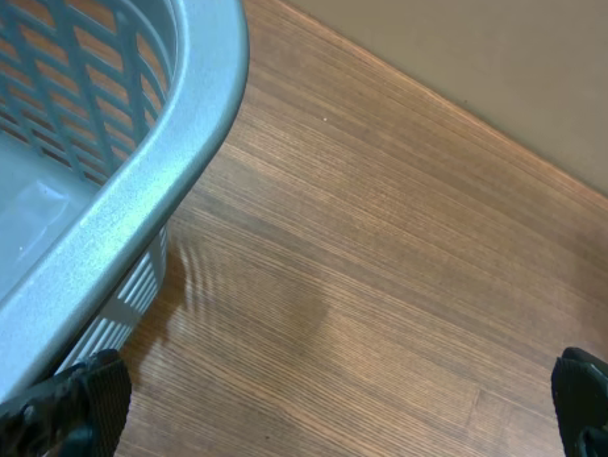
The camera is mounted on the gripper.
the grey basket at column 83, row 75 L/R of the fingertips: Left
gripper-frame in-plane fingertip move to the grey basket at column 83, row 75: Left by 13.3 cm / up by 4.4 cm
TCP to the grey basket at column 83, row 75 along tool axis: 15.7 cm
